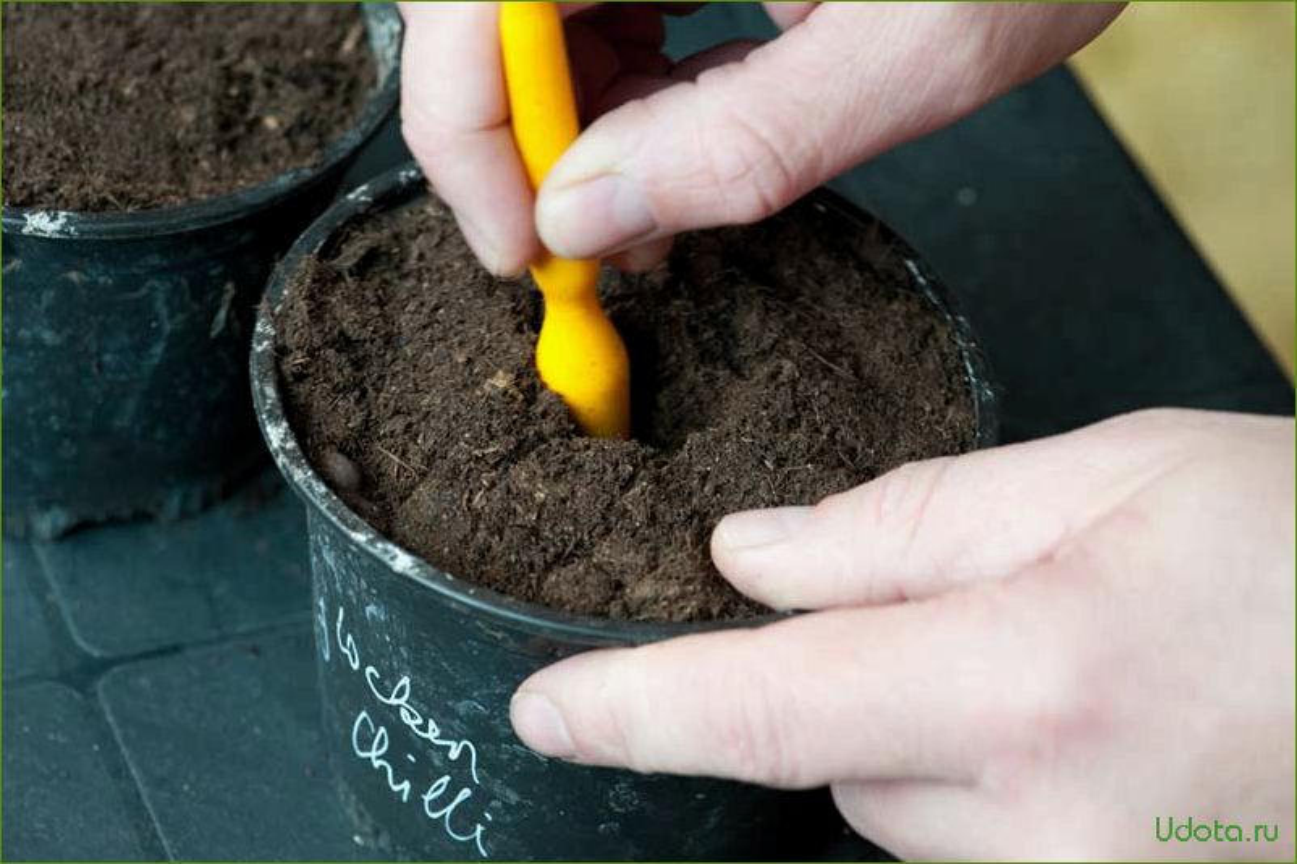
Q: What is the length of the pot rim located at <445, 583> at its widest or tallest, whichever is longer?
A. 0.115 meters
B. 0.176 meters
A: A.
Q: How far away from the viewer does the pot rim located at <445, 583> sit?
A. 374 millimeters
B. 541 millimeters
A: A.
